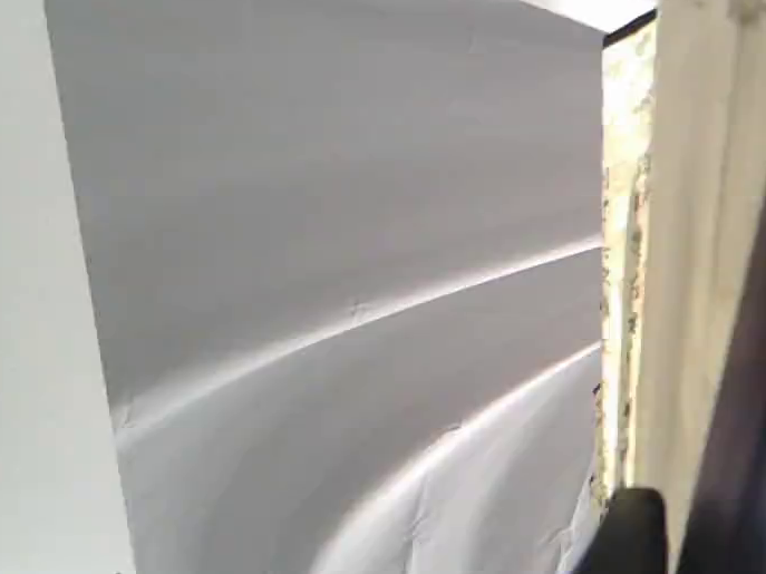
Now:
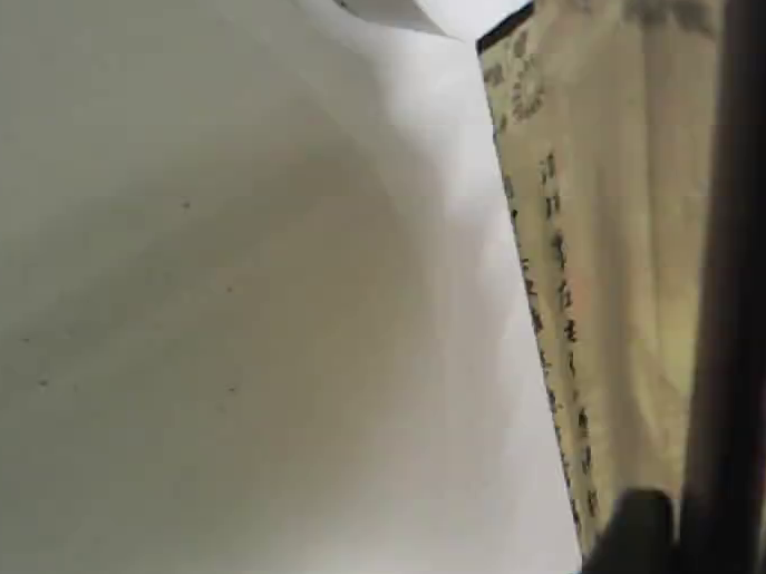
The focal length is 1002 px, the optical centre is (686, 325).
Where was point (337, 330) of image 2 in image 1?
out of view
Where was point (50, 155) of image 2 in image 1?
out of view
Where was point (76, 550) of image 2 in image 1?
out of view
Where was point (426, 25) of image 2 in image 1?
out of view
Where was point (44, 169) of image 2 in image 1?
out of view
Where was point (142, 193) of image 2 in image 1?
out of view
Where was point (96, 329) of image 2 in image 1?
out of view
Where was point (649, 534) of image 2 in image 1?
on the gripper
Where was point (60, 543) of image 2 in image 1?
out of view
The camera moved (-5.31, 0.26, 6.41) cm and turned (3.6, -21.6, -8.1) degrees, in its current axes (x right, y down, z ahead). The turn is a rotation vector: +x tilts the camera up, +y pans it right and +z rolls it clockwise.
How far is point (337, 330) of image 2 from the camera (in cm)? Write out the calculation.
Same point in image 1: out of view, so can't triangulate
Depth by eye ≈ 35.0 cm
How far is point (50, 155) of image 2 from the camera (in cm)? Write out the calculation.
Same point in image 1: out of view, so can't triangulate
Depth by eye ≈ 22.1 cm
